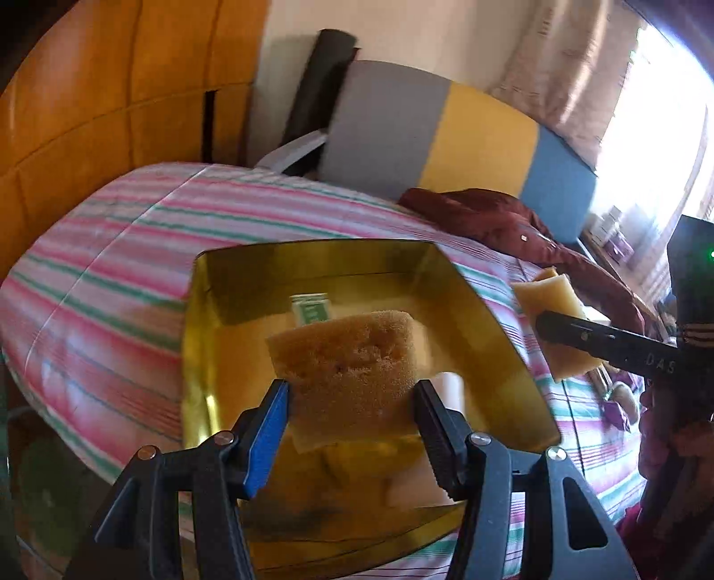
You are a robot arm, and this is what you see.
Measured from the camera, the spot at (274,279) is 28 centimetres away.
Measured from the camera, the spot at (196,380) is 18 centimetres away.
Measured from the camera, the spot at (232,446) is 7 centimetres away.
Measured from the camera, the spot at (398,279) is 34 centimetres away.
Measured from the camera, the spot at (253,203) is 40 centimetres away.
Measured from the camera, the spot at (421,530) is 15 centimetres away.
